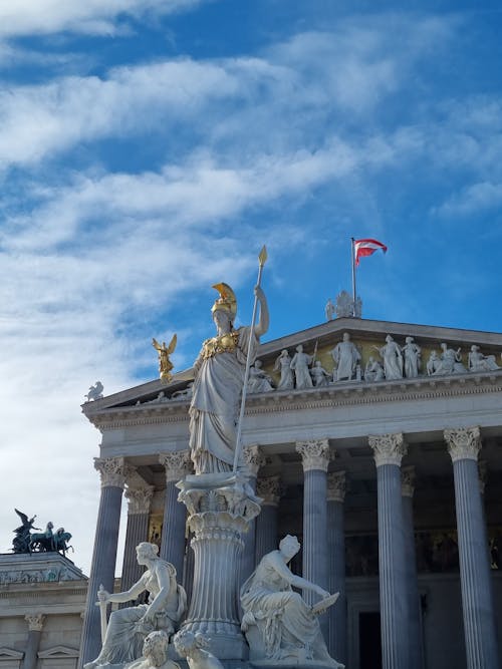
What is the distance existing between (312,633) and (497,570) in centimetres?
3071

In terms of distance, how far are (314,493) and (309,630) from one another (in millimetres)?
23093

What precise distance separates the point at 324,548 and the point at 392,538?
261cm

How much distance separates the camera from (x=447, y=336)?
36688 mm

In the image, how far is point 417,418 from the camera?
35812 mm

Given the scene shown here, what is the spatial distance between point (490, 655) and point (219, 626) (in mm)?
20707

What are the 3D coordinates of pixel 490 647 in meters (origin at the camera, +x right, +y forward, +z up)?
(7.90, 30.27, -10.33)

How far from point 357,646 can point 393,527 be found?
1002cm

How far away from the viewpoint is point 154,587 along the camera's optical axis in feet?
42.0

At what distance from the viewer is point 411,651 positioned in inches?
1244

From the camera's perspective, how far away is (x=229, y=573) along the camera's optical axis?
42.3ft

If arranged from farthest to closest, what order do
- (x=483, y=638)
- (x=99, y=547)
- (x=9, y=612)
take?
1. (x=9, y=612)
2. (x=99, y=547)
3. (x=483, y=638)

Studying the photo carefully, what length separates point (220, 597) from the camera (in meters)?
12.6

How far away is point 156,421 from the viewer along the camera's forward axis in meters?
39.6

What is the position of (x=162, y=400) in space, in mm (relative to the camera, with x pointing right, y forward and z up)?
(-3831, 39562, -2857)

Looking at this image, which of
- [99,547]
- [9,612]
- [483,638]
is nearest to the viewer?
[483,638]

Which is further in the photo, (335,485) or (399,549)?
(335,485)

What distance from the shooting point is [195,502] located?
42.8 feet

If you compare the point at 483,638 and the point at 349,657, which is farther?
the point at 349,657

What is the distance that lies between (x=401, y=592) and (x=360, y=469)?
29.3 feet

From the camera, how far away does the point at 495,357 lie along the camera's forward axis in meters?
36.2

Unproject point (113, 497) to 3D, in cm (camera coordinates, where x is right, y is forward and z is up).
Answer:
(-570, 3819, -681)
